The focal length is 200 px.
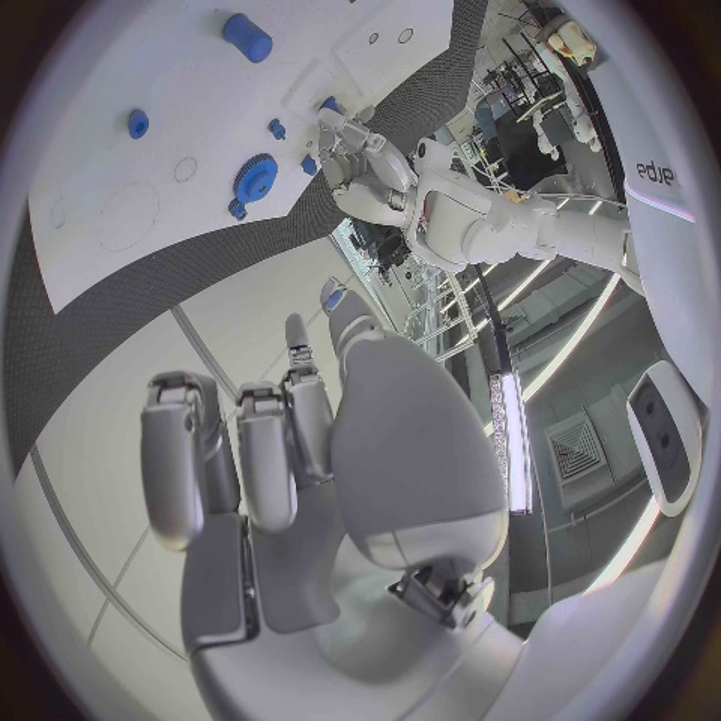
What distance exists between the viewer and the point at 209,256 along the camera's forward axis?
0.894 ft

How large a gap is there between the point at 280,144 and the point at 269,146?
0.055 ft

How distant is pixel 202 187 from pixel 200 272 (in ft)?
0.560

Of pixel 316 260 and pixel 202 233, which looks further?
pixel 316 260

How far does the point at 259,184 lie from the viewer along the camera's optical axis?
20.1 centimetres

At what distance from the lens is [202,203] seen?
0.172m

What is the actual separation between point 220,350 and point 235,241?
0.575m

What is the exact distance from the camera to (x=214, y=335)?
72.8 centimetres

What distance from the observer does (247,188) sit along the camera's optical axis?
19.6cm

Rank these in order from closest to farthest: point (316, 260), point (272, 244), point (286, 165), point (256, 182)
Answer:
point (256, 182) < point (286, 165) < point (272, 244) < point (316, 260)

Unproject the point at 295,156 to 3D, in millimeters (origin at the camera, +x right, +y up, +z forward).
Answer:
(-86, 239, 234)

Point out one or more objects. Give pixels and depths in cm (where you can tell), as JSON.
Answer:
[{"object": "cylinder", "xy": [248, 35]}, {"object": "gear", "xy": [253, 182], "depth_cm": 19.4}]

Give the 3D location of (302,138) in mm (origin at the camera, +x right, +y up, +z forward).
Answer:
(-69, 242, 209)

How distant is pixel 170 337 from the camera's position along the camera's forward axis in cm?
57.9

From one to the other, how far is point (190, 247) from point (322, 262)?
45.64 inches

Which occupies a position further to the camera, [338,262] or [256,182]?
[338,262]

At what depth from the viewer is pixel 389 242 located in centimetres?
208.4

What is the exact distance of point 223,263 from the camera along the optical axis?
0.332 metres
